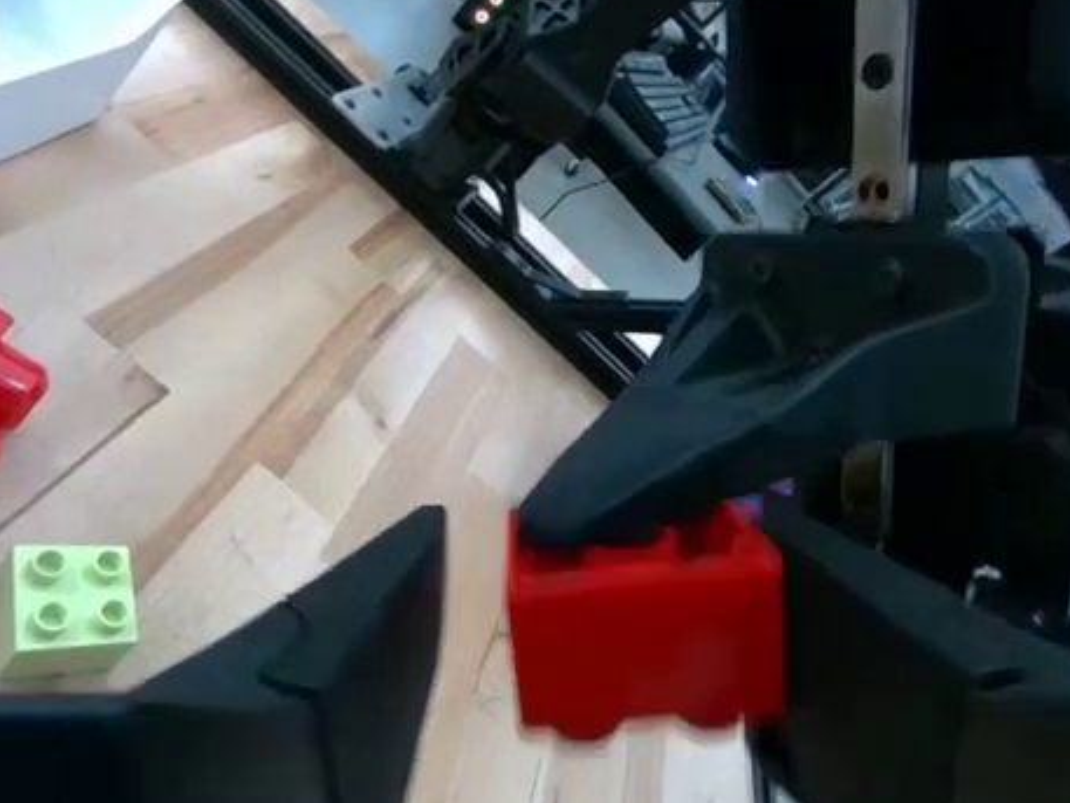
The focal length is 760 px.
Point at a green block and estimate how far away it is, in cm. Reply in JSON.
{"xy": [66, 605], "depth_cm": 21.2}
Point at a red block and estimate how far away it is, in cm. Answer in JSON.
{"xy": [642, 616], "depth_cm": 8.6}
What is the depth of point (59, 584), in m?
0.216
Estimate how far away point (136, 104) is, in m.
0.402
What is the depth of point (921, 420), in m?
0.116
